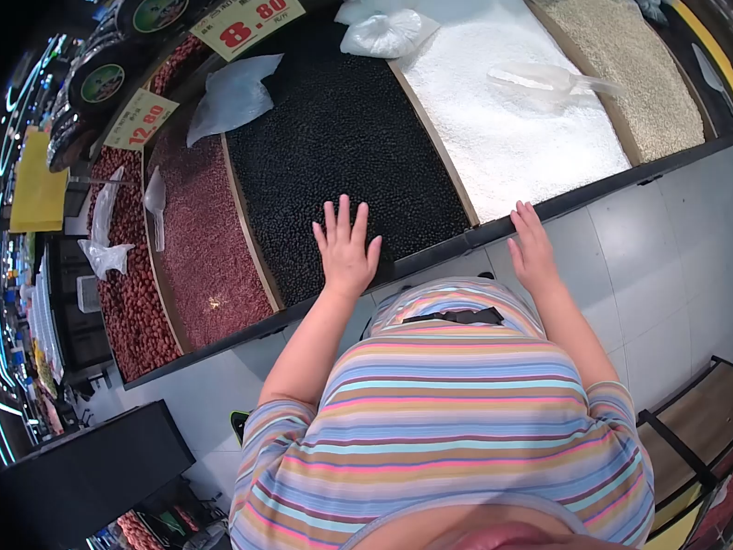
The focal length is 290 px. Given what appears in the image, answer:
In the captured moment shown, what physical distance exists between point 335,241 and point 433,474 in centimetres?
36.5

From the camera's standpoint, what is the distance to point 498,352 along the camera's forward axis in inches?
8.78

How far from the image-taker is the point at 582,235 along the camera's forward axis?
1076mm

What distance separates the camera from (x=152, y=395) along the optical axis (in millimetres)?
1998

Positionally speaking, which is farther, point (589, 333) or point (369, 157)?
point (369, 157)

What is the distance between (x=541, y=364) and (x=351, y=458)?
181mm

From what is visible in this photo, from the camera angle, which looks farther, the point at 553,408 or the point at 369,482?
the point at 553,408

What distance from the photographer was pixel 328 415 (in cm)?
22.7

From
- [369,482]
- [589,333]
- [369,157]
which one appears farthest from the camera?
[369,157]

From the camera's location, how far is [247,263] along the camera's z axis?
618 millimetres

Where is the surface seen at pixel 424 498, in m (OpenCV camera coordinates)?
(0.033, 0.141, 0.136)

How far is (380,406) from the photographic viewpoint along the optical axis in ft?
0.702

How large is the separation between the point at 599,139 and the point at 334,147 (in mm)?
530

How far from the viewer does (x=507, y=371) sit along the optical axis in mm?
212

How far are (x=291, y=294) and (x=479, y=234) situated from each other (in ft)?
1.278

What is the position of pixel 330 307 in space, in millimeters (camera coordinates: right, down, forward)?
(-56, 49, 433)

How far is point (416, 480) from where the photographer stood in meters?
0.149

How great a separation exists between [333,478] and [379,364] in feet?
0.351

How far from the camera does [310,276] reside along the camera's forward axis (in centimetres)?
56.4

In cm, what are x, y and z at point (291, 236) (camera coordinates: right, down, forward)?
(-14.6, -7.4, 53.5)

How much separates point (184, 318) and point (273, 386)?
0.512 metres

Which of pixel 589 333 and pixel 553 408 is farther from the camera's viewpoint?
pixel 589 333

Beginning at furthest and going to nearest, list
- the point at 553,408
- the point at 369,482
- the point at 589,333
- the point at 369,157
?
the point at 369,157 → the point at 589,333 → the point at 553,408 → the point at 369,482
